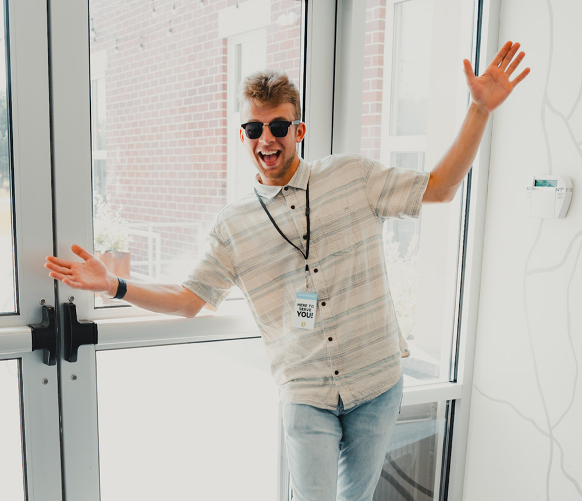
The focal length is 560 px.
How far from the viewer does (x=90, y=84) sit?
179 cm

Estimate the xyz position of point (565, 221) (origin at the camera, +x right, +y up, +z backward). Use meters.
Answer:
(0.99, 0.10, -2.04)

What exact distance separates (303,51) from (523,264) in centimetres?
119

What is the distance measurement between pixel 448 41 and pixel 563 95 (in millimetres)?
571

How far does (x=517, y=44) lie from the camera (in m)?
1.61

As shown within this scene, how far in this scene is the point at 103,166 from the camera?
6.15ft

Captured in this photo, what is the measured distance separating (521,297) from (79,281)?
1.65 metres

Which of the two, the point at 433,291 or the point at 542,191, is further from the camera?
the point at 433,291

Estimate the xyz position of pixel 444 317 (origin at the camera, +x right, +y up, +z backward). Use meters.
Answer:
(0.69, -0.30, -2.53)

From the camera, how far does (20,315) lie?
69.7 inches

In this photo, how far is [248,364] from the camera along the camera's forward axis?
2.20m

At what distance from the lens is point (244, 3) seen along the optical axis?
204 centimetres

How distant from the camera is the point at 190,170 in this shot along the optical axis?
6.67 feet

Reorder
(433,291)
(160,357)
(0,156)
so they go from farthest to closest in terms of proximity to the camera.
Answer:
(433,291) → (160,357) → (0,156)

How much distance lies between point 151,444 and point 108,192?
0.93m

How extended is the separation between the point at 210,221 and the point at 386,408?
0.91 meters

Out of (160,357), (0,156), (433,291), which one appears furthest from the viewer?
(433,291)

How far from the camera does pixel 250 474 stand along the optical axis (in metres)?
2.27

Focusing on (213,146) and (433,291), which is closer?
(213,146)

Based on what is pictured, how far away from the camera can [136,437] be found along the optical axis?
203cm

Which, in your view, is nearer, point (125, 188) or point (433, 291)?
point (125, 188)

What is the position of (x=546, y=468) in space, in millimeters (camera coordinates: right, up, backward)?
(972, -829, -2145)

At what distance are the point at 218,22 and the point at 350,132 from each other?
24.6 inches
